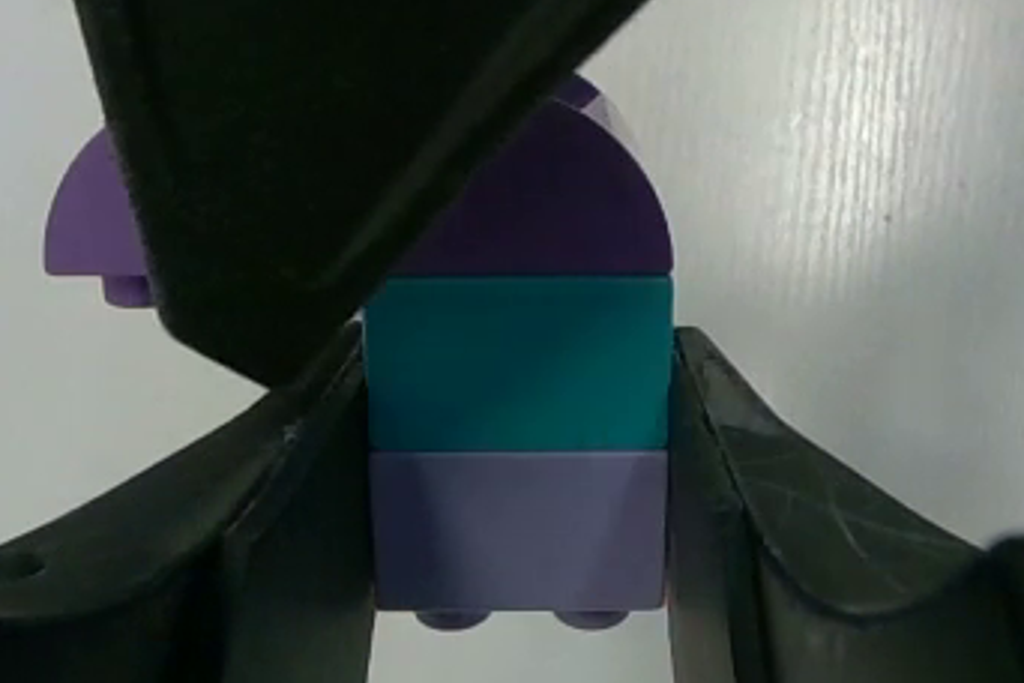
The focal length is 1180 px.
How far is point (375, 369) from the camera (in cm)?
11.9
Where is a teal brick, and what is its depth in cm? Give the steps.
Pixel: (483, 366)
Edge pixels: (366, 363), (669, 363)
Size in pixels = 669 - 366 = 303 px
Physical size ≈ 3.1 cm
Depth = focal length · physical size / size in pixels = 1180 · 3.1 / 303 = 12.1 cm
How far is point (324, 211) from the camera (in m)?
0.085
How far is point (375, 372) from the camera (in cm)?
11.9
